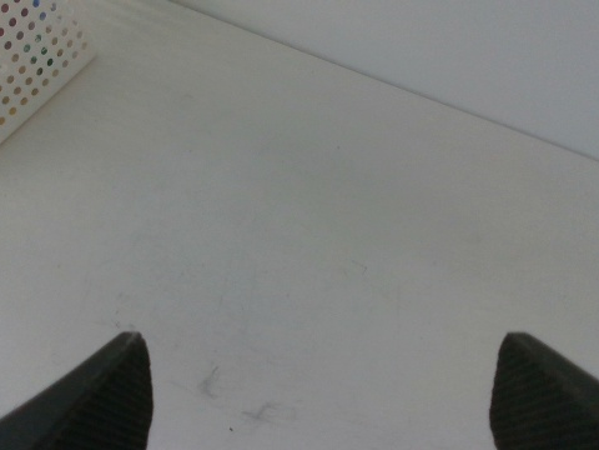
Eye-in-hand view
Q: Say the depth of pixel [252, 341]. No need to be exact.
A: Around 47 cm.
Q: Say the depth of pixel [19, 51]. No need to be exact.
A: Around 54 cm.
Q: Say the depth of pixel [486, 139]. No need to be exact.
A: Around 59 cm.
